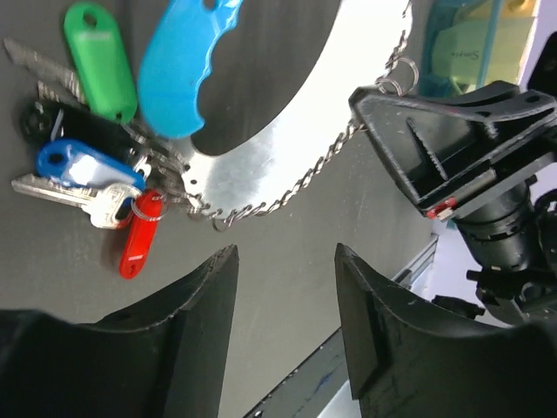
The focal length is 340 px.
> Compute the depth of point x=179, y=30 in camera coordinates. Round it.
Around 14 cm.
> Of point x=432, y=148 and point x=122, y=98, is the latter farther from the camera? Return a boolean.
False
> What is the distance between the camera and point x=376, y=95? Round it.
Around 20 cm.
